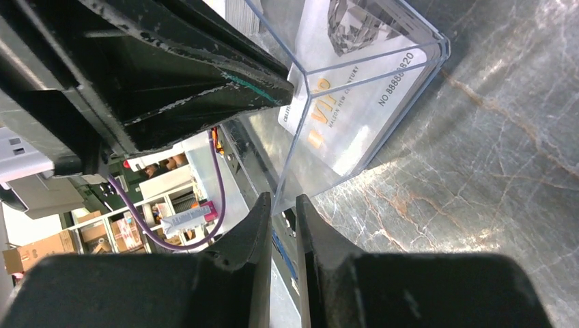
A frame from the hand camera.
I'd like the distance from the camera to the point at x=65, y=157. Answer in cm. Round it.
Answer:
I'd say 11 centimeters.
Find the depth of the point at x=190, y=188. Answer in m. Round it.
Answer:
Close to 3.74 meters.
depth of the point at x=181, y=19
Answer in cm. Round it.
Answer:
11 centimeters, roughly.
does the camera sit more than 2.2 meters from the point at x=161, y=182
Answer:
yep
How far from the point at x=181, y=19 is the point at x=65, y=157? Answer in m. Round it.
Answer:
About 0.07 meters apart.
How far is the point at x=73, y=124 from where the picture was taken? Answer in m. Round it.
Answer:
It's roughly 0.11 meters from the lens.
